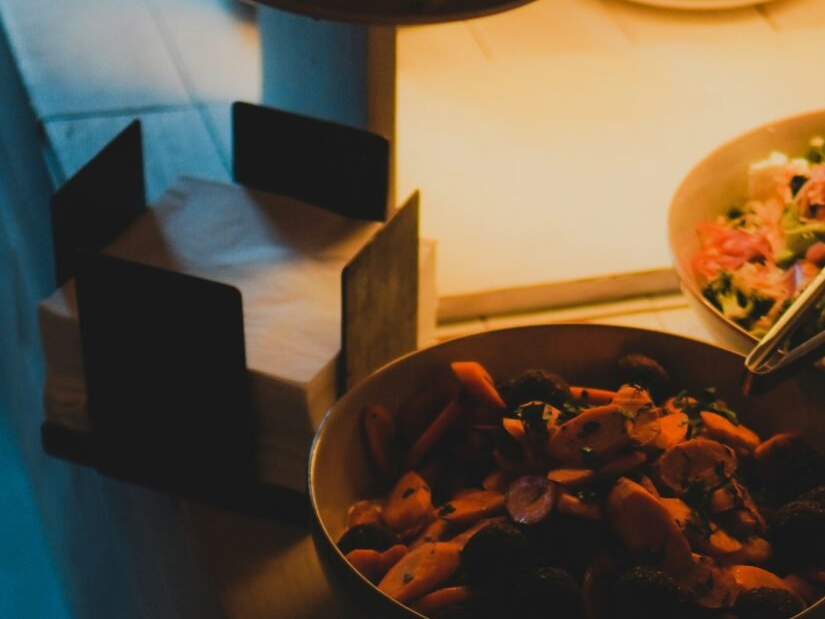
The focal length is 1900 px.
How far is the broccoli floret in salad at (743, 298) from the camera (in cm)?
152.9
